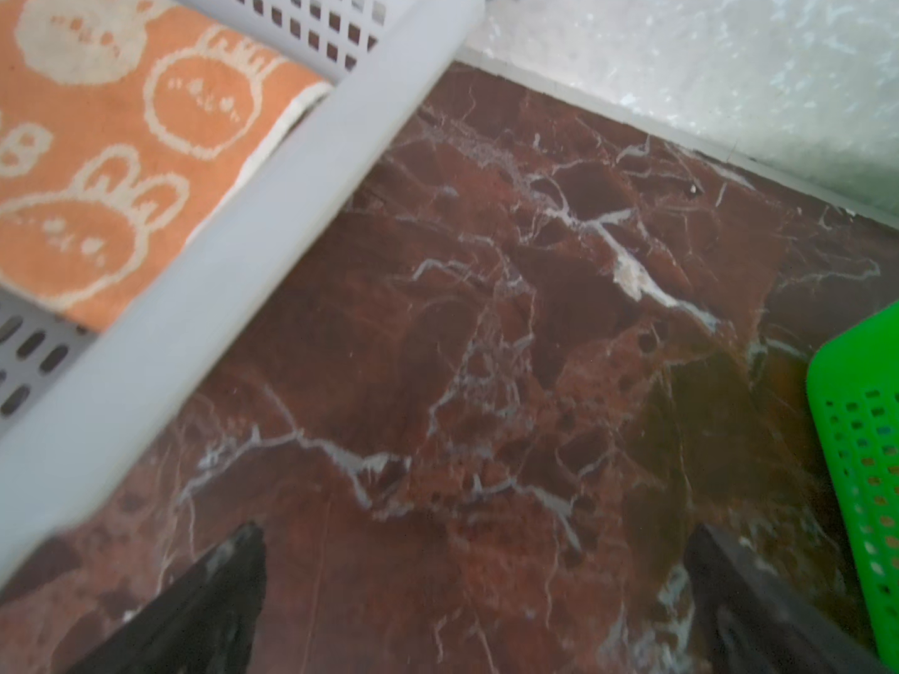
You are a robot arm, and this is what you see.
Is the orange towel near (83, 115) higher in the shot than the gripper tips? Yes.
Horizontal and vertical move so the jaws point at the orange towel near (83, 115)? Needs 15.7 cm left and 7.3 cm up to point at the orange towel.
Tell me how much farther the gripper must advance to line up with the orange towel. 12.8 cm.
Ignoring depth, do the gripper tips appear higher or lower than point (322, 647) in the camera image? The gripper tips are higher in the camera image.
